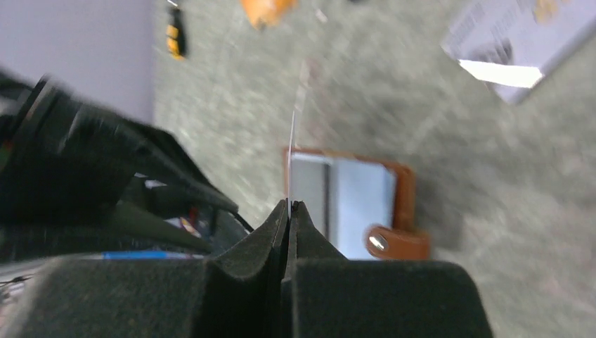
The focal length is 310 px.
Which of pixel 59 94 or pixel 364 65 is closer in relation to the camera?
pixel 59 94

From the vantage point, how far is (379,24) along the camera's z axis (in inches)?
8.86

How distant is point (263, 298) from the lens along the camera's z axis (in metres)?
0.051

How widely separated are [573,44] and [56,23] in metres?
0.746

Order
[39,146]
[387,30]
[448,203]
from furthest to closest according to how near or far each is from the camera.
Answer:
[387,30] > [448,203] > [39,146]

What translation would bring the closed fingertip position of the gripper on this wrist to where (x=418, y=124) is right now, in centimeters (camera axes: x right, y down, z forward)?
(8.5, -4.8, 6.1)

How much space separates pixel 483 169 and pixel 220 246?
186 mm

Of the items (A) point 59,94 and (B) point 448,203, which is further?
(B) point 448,203

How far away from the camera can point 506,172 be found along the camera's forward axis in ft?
0.564

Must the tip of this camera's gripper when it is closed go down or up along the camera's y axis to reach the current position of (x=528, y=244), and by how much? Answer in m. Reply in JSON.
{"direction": "down", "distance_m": 0.024}

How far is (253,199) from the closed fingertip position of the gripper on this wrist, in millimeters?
250

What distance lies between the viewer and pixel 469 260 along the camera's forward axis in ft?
0.631

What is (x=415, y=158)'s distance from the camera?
214 millimetres

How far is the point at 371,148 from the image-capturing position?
0.242 m

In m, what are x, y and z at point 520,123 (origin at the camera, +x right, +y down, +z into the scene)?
(0.118, -0.024, 0.165)

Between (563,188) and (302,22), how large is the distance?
0.239 meters

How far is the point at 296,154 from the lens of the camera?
0.305 meters

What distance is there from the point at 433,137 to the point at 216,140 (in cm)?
33.4

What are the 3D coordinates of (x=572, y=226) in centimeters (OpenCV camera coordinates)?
(13.6, 3.0, 15.2)

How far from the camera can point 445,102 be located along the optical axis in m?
0.194

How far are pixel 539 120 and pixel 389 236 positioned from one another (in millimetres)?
102

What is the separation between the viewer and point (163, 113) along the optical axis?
0.639m

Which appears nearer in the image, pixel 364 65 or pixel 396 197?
pixel 396 197

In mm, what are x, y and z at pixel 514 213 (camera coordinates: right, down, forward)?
(119, 26, 171)

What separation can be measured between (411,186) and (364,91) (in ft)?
0.286

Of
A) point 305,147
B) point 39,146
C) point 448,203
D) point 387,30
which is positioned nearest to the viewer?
point 39,146

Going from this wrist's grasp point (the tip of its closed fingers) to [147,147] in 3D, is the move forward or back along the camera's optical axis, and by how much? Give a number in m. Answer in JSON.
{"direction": "forward", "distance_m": 0.020}
